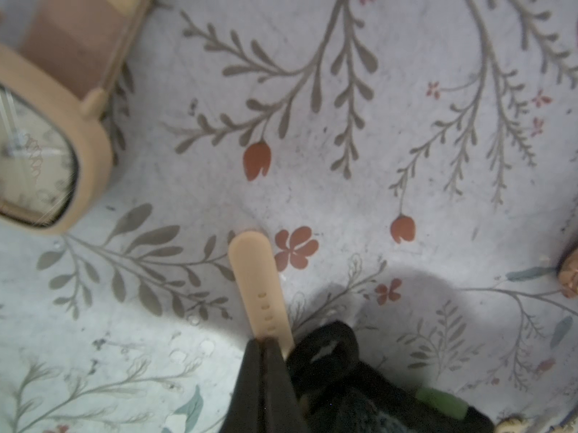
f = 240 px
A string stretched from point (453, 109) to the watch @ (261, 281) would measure 7.5 centimetres.
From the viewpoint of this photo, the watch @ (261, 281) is 8.0 centimetres away.
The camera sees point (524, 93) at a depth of 7.7 centimetres.
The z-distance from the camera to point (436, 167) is 8.0 centimetres.
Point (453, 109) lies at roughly 7.3 centimetres from the camera.
